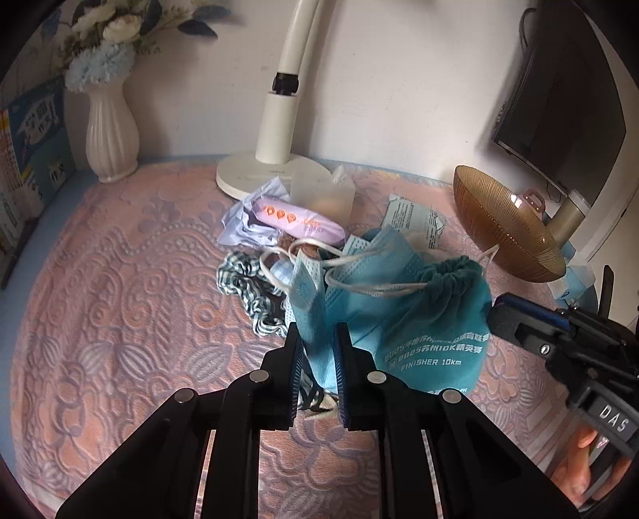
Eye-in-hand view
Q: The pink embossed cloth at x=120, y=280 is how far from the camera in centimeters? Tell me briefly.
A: Somewhere near 16.7 cm.
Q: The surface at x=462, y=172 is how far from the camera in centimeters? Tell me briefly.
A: Somewhere near 36.2 cm.
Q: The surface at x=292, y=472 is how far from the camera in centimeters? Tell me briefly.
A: Somewhere near 11.5 cm.
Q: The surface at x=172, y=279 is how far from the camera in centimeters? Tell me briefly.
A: Somewhere near 18.4 cm.
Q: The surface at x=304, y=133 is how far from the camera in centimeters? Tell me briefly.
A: Somewhere near 37.0 cm.
